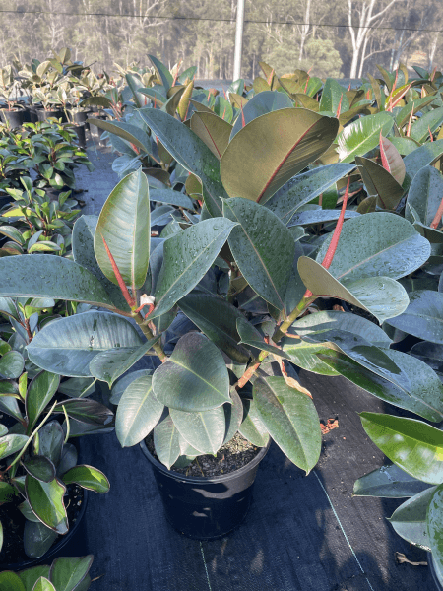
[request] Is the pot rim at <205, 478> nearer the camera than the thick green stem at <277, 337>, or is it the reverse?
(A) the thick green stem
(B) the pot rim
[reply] A
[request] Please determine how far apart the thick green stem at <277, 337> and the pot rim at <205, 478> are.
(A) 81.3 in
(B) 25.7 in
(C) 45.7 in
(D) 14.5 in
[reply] D
